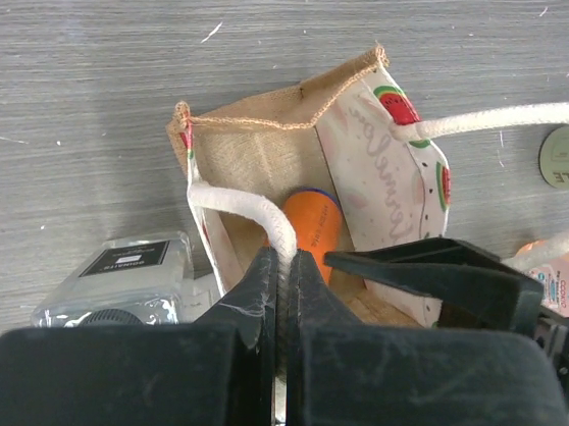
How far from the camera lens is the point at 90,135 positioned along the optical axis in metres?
0.34

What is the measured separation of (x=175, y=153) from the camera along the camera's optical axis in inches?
12.72

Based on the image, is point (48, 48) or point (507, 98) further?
point (507, 98)

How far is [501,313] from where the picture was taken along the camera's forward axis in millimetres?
161

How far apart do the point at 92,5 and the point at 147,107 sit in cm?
9.0

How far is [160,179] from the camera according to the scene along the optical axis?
35.3 cm

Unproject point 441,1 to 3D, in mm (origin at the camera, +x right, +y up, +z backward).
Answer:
(152, 205, -383)

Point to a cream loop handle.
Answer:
(237,205)

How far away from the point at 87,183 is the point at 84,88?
0.08 metres

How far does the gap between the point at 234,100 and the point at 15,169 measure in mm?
190

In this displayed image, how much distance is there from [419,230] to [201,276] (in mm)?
201

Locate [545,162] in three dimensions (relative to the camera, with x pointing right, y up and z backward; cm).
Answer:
(27.9, 5.4, -42.3)

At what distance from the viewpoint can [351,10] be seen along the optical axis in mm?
366

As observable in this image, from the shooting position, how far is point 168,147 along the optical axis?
0.35 meters

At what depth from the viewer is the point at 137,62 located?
33.6 centimetres

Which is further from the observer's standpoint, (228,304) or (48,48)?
(48,48)

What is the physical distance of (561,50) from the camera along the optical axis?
1.370 ft

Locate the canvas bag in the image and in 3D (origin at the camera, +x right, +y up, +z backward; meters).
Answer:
(257,154), at (-0.024, 0.053, -0.363)

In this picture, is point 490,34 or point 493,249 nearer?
point 490,34
